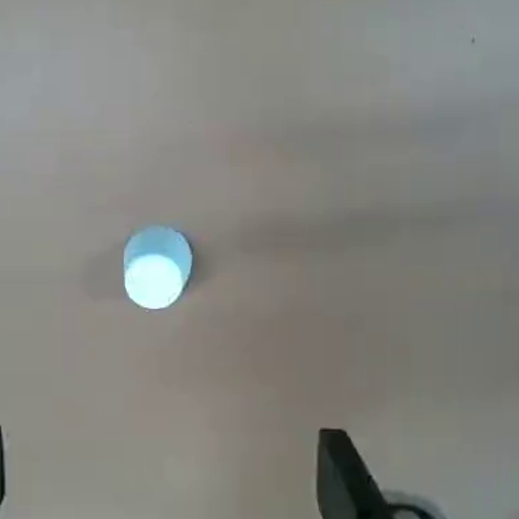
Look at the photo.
The blue cup at (x=156, y=267) is located 0.37 meters from the end effector's fingertips.
